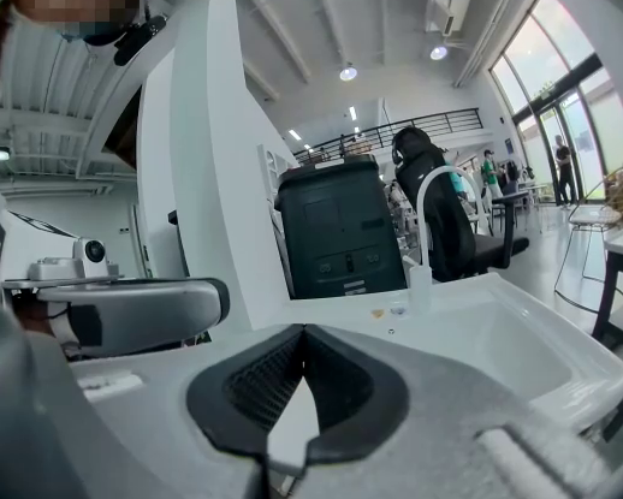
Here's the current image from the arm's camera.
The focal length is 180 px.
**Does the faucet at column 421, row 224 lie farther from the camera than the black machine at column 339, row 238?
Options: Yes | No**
No

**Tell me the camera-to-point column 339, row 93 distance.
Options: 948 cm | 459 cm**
459 cm

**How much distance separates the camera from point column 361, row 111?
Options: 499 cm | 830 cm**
499 cm

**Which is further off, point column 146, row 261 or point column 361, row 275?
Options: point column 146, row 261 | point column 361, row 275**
point column 146, row 261

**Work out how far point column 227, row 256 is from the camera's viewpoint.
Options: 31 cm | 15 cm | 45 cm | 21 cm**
45 cm

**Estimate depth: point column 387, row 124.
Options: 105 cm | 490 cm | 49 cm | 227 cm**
490 cm

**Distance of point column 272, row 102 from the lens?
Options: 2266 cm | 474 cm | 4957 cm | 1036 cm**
474 cm

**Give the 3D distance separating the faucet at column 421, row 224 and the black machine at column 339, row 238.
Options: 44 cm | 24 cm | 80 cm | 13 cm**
44 cm

